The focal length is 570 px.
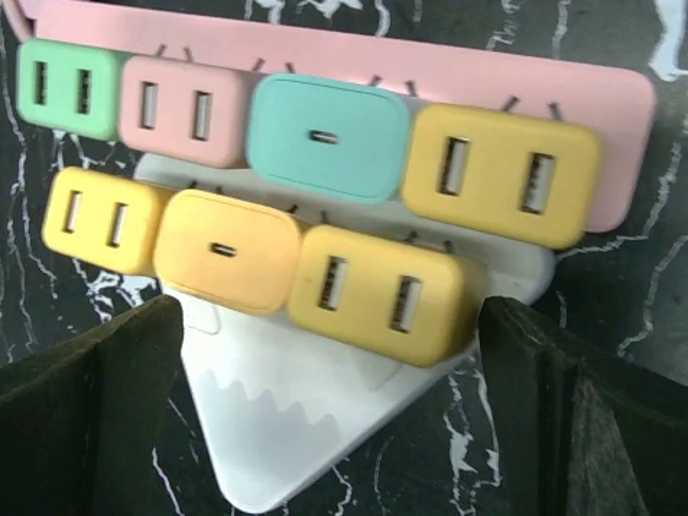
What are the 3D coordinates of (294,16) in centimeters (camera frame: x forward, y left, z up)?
(20.9, 1.9, 9.0)

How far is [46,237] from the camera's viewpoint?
169mm

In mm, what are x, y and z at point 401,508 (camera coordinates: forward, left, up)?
(226, -23, -99)

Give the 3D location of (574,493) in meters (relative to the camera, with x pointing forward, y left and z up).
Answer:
(0.088, -0.036, -0.037)

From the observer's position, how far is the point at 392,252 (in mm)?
126

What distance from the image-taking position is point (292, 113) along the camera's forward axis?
13.8 centimetres

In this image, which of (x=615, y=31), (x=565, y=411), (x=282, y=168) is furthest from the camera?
(x=615, y=31)

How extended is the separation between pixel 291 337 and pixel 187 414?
0.362 ft

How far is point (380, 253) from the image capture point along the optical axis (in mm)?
127

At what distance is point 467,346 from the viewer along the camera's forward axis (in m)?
0.140

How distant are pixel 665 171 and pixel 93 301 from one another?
25.1 cm

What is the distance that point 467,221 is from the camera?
0.398 ft

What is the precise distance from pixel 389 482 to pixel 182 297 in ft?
0.356

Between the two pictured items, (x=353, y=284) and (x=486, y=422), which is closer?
(x=353, y=284)

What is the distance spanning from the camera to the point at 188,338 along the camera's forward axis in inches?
7.95

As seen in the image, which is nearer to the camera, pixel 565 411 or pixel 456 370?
pixel 565 411

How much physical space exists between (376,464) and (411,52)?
0.512ft

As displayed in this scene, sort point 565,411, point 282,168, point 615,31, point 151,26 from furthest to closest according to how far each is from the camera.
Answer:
point 151,26, point 615,31, point 282,168, point 565,411

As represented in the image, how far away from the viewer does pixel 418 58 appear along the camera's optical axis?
16.3 cm

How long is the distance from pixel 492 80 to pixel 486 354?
75 mm

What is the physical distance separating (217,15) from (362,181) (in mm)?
131

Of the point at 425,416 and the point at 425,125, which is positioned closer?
the point at 425,125

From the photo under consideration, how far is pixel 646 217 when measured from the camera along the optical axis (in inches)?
6.73
